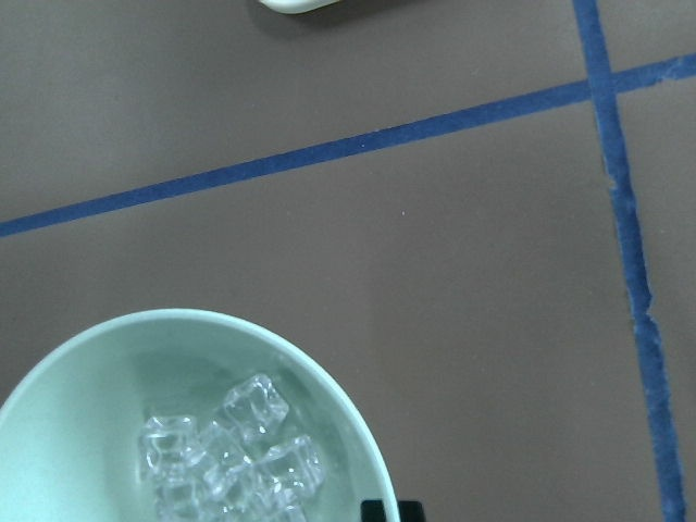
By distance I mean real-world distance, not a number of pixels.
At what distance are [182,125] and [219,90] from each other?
0.102ft

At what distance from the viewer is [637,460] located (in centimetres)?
22.0

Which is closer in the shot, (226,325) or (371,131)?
(226,325)

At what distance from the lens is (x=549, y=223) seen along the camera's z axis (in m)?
0.24

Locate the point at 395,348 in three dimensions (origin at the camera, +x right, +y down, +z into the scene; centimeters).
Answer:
(2.3, 4.5, 25.5)

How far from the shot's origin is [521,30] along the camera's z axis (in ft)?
0.80

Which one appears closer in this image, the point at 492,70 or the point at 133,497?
the point at 133,497

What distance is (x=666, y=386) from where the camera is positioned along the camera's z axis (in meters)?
0.22

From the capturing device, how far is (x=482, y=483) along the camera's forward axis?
9.42 inches

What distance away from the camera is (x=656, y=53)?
0.23 metres

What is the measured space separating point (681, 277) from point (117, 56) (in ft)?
1.11

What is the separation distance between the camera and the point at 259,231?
0.28 m

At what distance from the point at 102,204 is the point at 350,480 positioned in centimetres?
23.2

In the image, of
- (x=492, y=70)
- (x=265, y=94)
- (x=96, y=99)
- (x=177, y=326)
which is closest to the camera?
(x=177, y=326)

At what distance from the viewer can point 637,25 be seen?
229 millimetres

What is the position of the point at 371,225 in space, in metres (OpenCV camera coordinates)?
(0.011, -0.018, 0.262)

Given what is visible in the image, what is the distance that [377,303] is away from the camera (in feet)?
0.85

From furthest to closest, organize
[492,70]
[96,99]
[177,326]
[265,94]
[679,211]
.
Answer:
[96,99] > [265,94] > [492,70] > [679,211] > [177,326]

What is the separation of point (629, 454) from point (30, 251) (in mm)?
365

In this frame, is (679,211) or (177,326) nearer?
(177,326)

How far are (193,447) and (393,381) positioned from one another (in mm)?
102

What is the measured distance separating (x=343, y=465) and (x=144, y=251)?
0.18 m

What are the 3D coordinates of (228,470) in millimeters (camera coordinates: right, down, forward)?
(-47, 82, 195)
